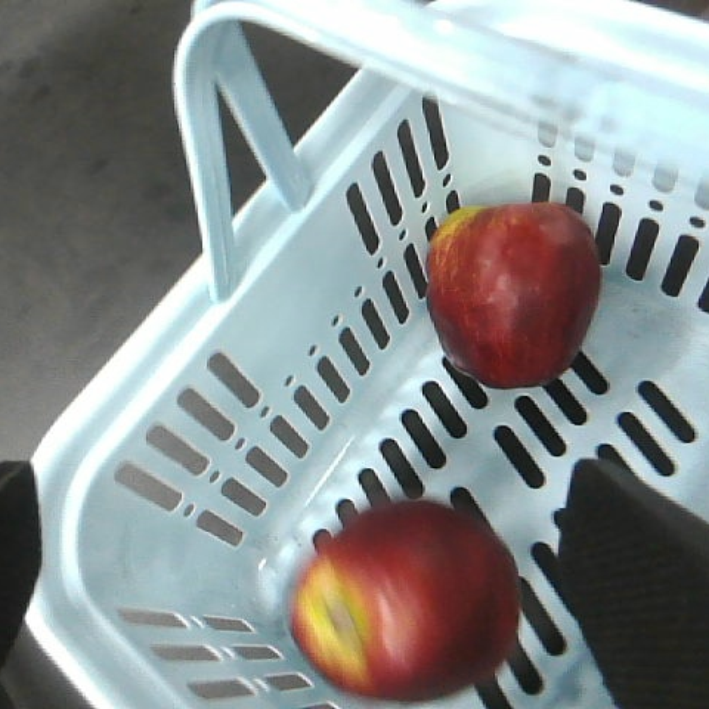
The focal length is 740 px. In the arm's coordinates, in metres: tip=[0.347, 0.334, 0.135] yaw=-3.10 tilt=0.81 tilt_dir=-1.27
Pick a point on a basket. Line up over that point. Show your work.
Basket: pixel (110, 443)
Going straight down, the gripper lands at: (411, 587)
Offset right in the image ≈ -0.094 m
Offset up in the image ≈ 0.044 m
Image right, in the arm's axes = (cos(yaw), sin(yaw)) = (cos(-3.10), sin(-3.10)) = (-0.999, -0.042)
Image up, in the arm's axes = (-sin(yaw), cos(yaw)) = (0.042, -0.999)
Move = offset right · image right + offset up · image up = -0.094 · (-0.999, -0.042) + 0.044 · (0.042, -0.999) = (0.096, -0.040) m
New position = tip + move = (0.347, 0.334) + (0.096, -0.040) = (0.443, 0.294) m
Length of the move = √(0.096² + (-0.040)²) = 0.104 m
Lined up before moving (within 0.02 m)? 0.104 ≥ 0.02, so no
